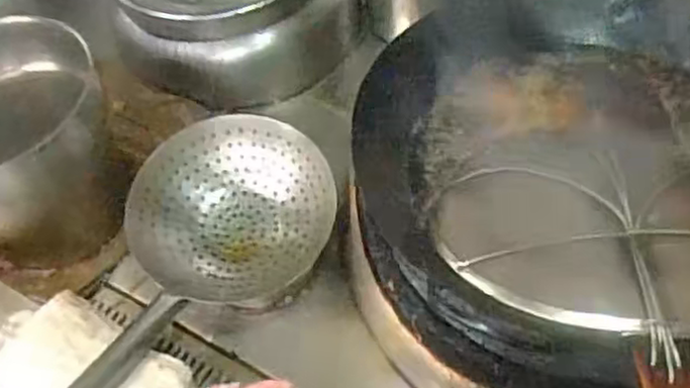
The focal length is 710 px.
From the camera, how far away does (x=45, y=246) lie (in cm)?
80.6

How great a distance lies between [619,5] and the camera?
29.90 inches

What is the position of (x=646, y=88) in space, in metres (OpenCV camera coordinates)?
(0.306, -0.108, 0.730)

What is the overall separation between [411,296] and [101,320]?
0.998ft

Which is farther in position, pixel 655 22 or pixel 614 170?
pixel 655 22

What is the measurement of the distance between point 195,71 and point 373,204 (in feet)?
1.190

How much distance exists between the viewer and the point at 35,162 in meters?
0.718

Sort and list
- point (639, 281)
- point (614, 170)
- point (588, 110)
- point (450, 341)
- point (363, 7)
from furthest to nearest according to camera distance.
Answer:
point (363, 7) > point (588, 110) > point (450, 341) > point (614, 170) > point (639, 281)

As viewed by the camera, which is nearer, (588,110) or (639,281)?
(639,281)

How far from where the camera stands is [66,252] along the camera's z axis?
2.666 feet

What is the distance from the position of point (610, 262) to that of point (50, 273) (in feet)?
1.930

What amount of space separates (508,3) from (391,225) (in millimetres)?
287

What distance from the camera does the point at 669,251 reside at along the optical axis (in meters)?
0.538

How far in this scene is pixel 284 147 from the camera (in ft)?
2.660

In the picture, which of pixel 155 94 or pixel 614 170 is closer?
pixel 614 170

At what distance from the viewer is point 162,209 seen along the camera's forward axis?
0.791 m

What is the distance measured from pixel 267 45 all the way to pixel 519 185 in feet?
1.607

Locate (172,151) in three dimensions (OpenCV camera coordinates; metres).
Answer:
(-0.198, -0.049, 0.809)

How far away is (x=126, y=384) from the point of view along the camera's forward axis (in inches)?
25.02

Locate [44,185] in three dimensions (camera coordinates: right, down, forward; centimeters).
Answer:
(-31.8, -0.9, 74.5)

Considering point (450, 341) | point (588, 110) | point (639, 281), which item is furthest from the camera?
point (588, 110)

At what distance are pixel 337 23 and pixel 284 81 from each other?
10.8 cm

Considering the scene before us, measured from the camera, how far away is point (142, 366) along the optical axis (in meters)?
0.648
